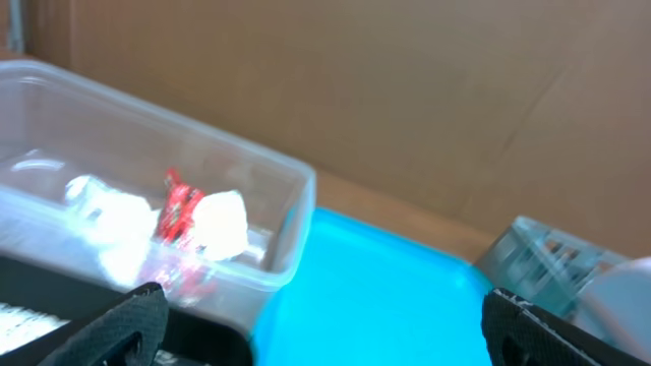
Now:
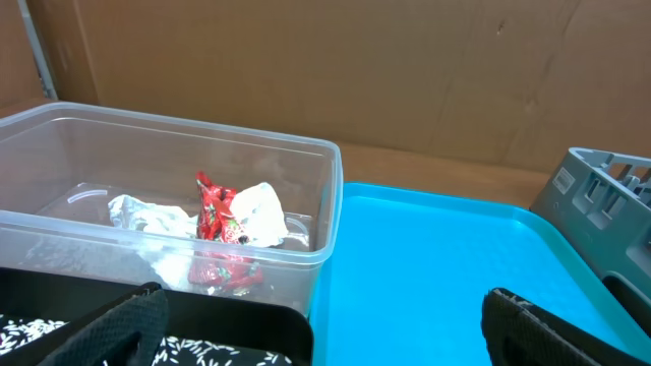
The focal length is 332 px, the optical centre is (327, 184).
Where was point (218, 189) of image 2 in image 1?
[186, 188]
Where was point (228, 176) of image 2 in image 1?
[196, 176]
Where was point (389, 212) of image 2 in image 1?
[346, 244]
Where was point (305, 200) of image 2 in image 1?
[269, 216]
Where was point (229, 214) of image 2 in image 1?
[192, 216]
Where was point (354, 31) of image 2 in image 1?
[348, 65]
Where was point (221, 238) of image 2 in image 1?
[181, 240]
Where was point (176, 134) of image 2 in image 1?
[153, 124]
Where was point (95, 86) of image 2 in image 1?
[71, 51]
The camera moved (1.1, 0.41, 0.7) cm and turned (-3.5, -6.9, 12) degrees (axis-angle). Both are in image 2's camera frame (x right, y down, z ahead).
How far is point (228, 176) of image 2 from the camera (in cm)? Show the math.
Match in image 1: (196, 176)
Lens distortion: small
With the camera's turn undone = (196, 176) rotated by (3.5, 6.9, -12) degrees = (239, 179)
Disparity in x = 239 - 228 = 11 px
Pixels from centre = 239 - 327 = -88 px
Depth = (focal length * move right - pixels from centre * move ahead) / disparity = (332 * 1.1 - (-88) * 0.7) / 11 = (365.2 - (-61.6)) / 11 = 426.8 / 11 = 38.8 cm
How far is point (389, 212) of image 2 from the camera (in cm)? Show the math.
Match in image 1: (346, 244)
Lens distortion: small
With the camera's turn undone = (346, 244) rotated by (3.5, 6.9, -12) degrees = (396, 215)
Disparity in x = 396 - 389 = 7 px, too small to triangulate
Estimated depth: about 43.2 cm
